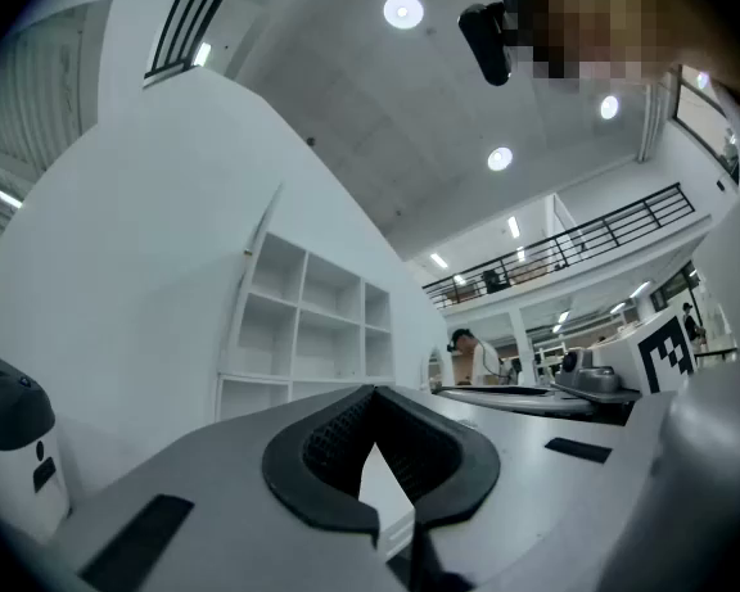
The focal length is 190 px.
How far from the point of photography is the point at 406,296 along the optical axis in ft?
7.083

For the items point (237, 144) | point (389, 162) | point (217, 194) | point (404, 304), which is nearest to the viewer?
point (217, 194)

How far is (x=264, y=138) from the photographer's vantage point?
4.181 feet

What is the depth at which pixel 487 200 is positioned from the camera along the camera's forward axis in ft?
11.522

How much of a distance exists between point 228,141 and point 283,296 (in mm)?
1267

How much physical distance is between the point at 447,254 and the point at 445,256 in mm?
80

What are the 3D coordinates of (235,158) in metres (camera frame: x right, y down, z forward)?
(-0.954, -0.974, 1.035)

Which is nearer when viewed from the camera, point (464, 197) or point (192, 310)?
point (192, 310)

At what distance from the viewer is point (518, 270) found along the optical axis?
353.9 centimetres

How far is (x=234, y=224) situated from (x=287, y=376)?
35.45 inches

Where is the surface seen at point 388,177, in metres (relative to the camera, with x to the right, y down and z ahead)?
(0.421, -2.657, 3.939)

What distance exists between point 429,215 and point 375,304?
150.58 inches

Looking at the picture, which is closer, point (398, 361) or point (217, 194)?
point (217, 194)

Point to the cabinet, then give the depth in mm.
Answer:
(308, 331), 1114 mm

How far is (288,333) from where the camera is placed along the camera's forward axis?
848 mm

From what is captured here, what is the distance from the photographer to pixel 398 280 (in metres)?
2.136

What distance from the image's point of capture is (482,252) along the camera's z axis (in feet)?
15.151

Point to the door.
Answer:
(244, 284)

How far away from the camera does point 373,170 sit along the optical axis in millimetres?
3770
